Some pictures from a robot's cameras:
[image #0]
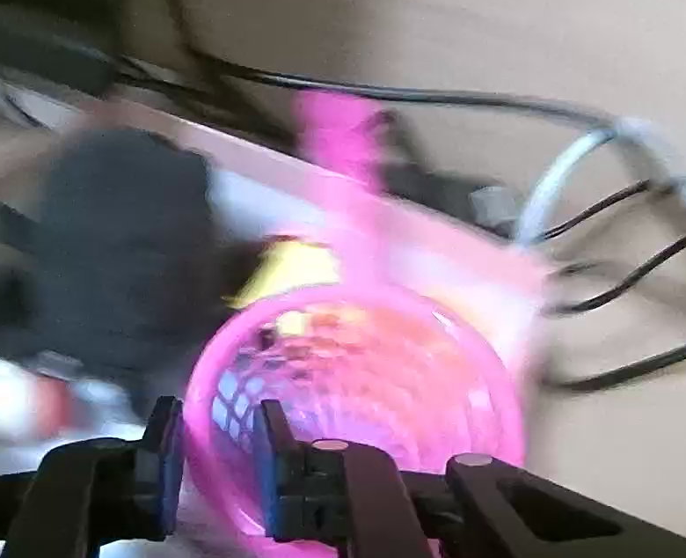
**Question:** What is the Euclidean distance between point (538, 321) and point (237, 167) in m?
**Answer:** 0.131 m

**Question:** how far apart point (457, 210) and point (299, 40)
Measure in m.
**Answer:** 0.127 m

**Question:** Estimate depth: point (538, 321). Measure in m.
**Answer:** 0.214 m

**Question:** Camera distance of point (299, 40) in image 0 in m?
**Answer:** 0.338 m

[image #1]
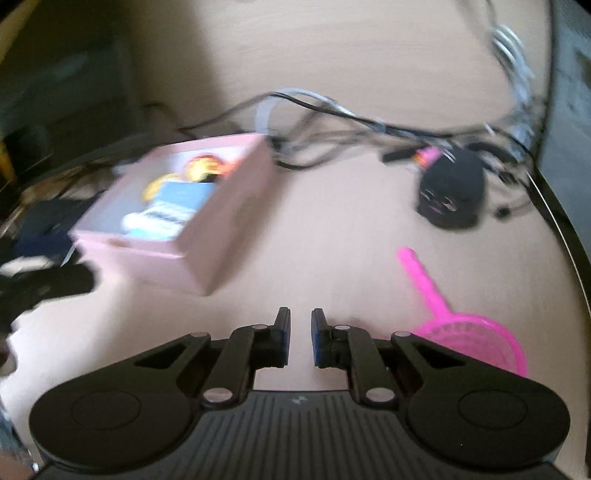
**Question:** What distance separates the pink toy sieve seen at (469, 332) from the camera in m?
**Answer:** 0.153 m

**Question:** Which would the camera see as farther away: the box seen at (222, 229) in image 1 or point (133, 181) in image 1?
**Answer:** point (133, 181) in image 1

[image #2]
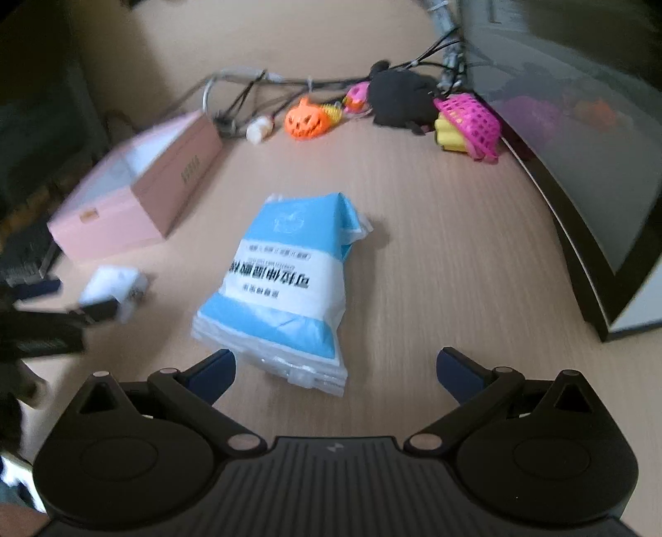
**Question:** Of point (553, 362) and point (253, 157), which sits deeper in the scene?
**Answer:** point (253, 157)

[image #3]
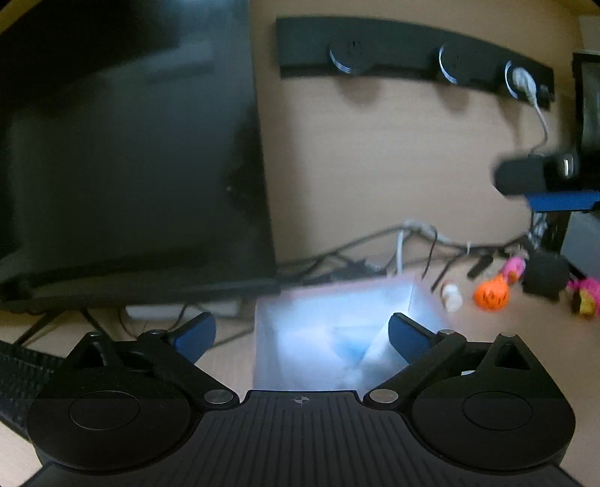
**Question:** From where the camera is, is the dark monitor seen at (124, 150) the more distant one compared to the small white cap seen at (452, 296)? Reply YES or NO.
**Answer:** NO

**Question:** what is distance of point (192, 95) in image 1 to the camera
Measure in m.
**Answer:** 0.410 m

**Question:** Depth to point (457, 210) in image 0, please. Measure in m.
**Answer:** 0.306 m

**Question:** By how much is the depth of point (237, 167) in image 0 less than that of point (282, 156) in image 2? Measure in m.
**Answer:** 0.081 m

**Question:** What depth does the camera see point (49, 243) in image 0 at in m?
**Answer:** 0.187 m

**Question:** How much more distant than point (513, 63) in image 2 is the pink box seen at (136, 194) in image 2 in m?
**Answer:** 0.052 m

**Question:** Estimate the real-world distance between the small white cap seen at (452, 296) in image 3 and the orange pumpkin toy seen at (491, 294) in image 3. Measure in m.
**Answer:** 0.063 m

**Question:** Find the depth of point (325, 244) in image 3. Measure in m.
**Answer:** 0.419 m

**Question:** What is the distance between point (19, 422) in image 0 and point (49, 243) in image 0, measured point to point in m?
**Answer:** 0.057 m

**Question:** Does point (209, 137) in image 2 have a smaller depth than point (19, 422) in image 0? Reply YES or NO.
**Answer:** NO

